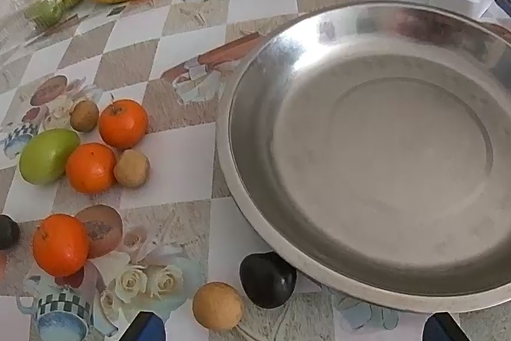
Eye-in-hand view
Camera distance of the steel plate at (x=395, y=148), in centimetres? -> 21.7 centimetres, roughly.
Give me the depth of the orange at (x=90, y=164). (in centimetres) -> 20.6 centimetres or so.
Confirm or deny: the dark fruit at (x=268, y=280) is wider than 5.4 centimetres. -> No
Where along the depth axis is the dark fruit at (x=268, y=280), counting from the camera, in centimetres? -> Close to 17.0 centimetres.
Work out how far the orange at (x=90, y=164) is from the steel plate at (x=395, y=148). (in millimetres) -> It's about 198 millimetres.
